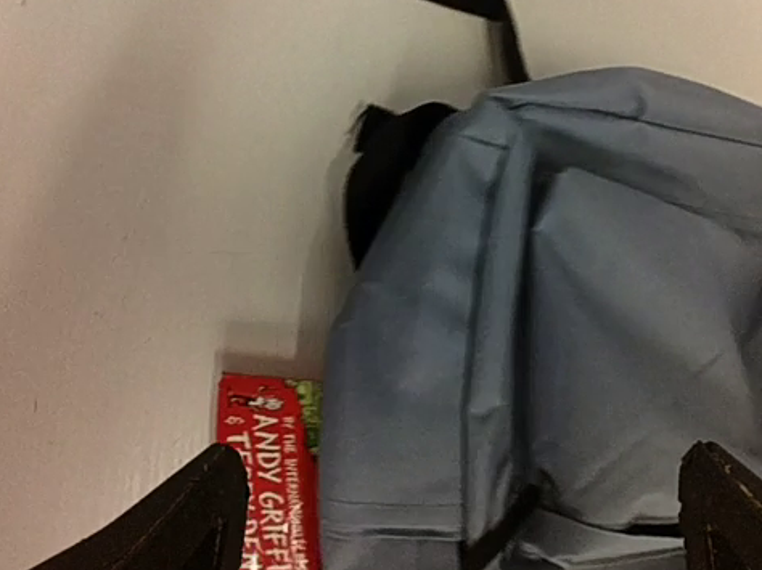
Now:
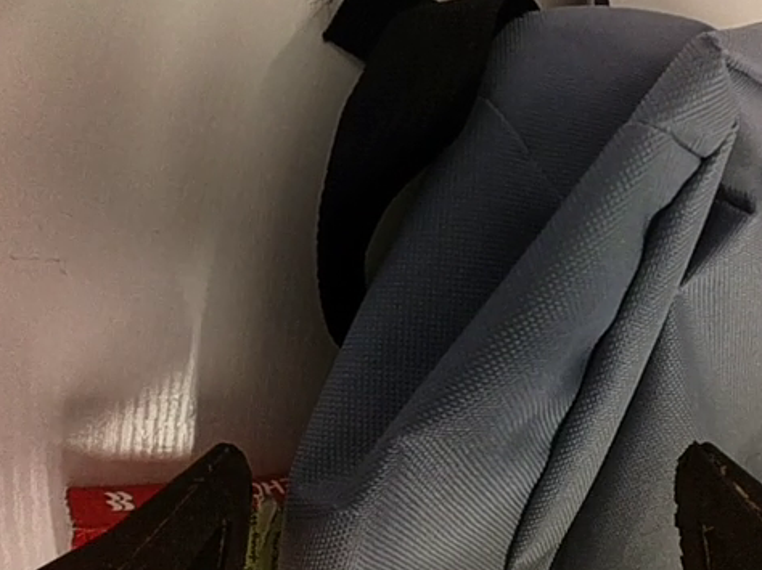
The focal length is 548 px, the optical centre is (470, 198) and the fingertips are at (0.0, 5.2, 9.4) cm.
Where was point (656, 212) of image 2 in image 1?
[490, 183]
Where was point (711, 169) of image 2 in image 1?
[512, 152]
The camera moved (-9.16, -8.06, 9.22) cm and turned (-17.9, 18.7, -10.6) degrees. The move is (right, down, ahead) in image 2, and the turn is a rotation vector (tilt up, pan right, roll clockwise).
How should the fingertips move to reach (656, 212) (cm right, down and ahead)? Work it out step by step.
Match in image 1: (490, 183)
Lens distortion: small
With the camera's turn undone = (490, 183) rotated by (17.9, -18.7, 10.6) degrees = (322, -14)
Shift in x = 322 − 656 = -334 px
Pixels from centre = 322 − 470 = -148 px
Depth = (focal length × move right − pixels from centre × move ahead) ÷ shift = (548 × (-9.16) − (-148) × 9.22) ÷ (-334) = (-5019.68 − (-1364.56)) ÷ (-334) = -3655.12 ÷ (-334) = 10.9 cm
Right of the camera ≈ 3.9 cm
Down from the camera ≈ 0.3 cm
Offset = (right, down, depth) − fingertips = (3.9, 0.3, 10.9) − (0.0, 5.2, 9.4) = (3.9, -4.9, 1.5) cm
Would the fingertips close on that exact spot? no
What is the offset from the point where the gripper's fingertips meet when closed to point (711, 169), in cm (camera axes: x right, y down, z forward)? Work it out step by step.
Match in image 1: (512, 152)
Lens distortion: large, but it mostly cancels out here
With the camera's turn undone = (512, 152) rotated by (17.9, -18.7, 10.6) degrees = (352, -44)
Shift in x = 352 − 711 = -359 px
Pixels from centre = 352 − 470 = -118 px
Depth = (focal length × move right − pixels from centre × move ahead) ÷ shift = (548 × (-9.16) − (-118) × 9.22) ÷ (-359) = (-5019.68 − (-1087.96)) ÷ (-359) = -3931.72 ÷ (-359) = 11.0 cm
Right of the camera ≈ 5.1 cm
Down from the camera ≈ -0.6 cm
Offset = (right, down, depth) − fingertips = (5.1, -0.6, 11.0) − (0.0, 5.2, 9.4) = (5.1, -5.8, 1.6) cm
Would the fingertips close on that exact spot? no
